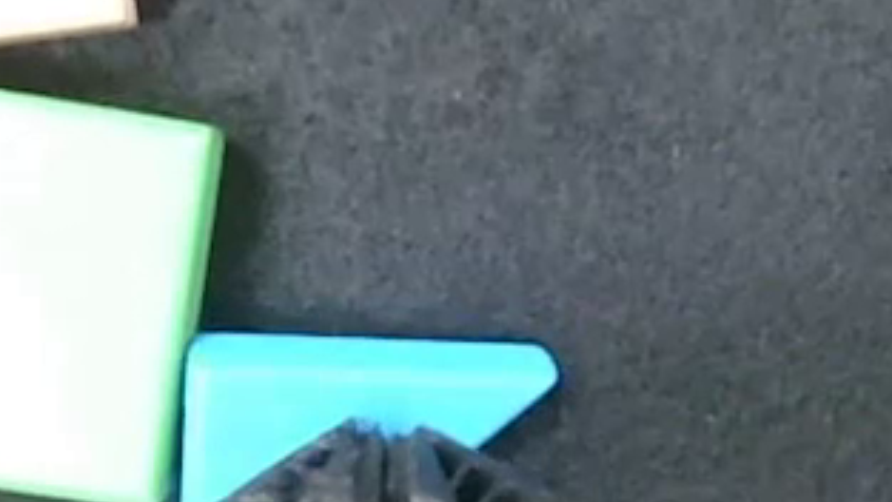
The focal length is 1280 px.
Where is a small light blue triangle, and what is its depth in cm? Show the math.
Location: (343, 409)
Edges: (180, 432), (525, 342)
Size in pixels = sqrt((525 - 180)**2 + (432 - 342)**2) = 357 px
Actual size ~ 3.4 cm
Depth = focal length * actual size / size in pixels = 1280 * 3.4 / 357 = 12.2 cm
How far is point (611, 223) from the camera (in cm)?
13.0
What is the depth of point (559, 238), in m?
0.130
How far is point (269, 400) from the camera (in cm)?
12.2
